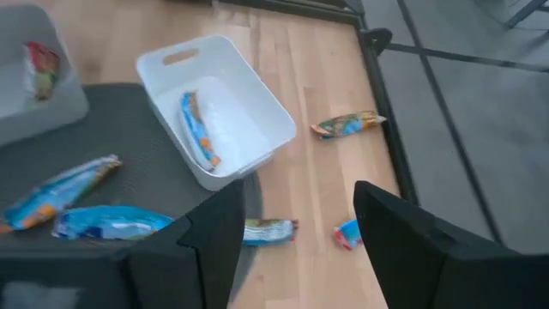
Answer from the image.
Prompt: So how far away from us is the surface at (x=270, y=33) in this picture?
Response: Roughly 551 millimetres

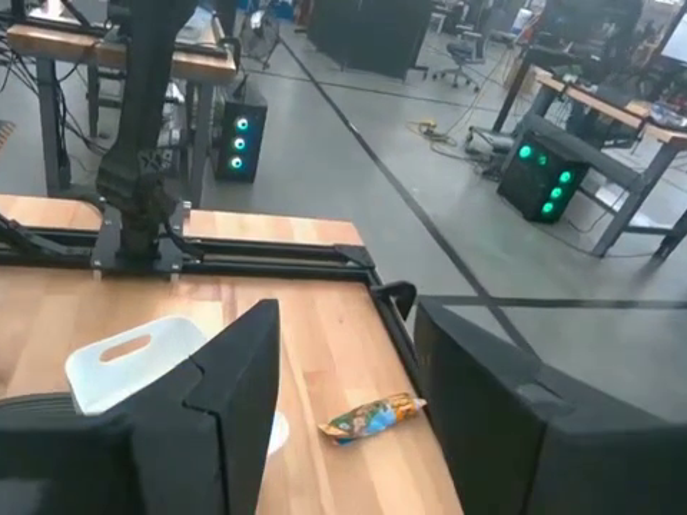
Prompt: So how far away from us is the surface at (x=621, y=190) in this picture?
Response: Roughly 3421 millimetres

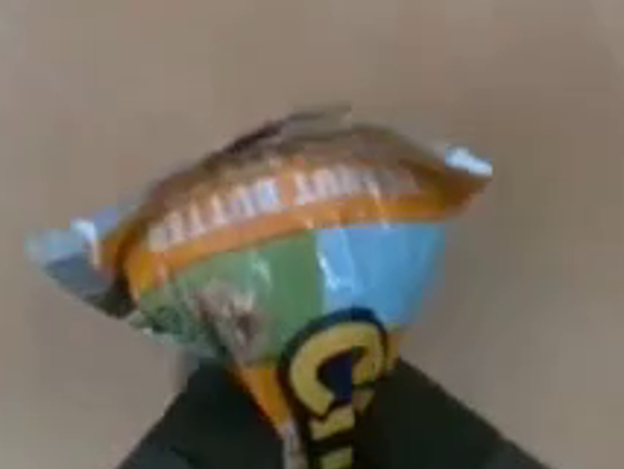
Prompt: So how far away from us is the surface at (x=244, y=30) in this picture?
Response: Roughly 103 millimetres

